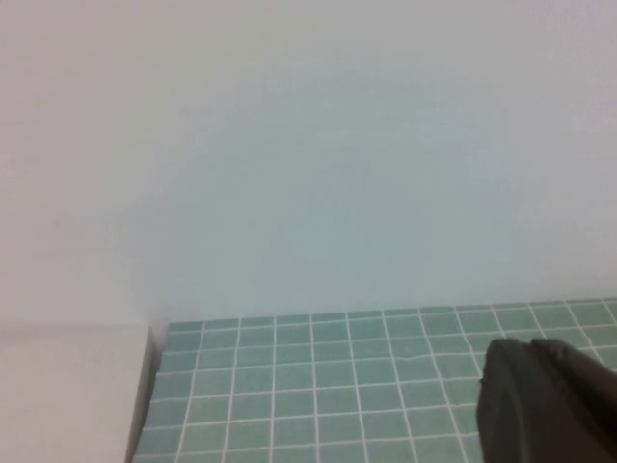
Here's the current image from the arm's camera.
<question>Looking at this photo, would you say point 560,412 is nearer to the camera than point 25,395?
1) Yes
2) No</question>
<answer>1</answer>
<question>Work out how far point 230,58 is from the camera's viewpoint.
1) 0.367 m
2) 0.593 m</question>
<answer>2</answer>
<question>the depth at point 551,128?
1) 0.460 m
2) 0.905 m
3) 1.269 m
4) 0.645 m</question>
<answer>4</answer>
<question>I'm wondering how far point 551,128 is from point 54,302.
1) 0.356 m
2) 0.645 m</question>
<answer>2</answer>
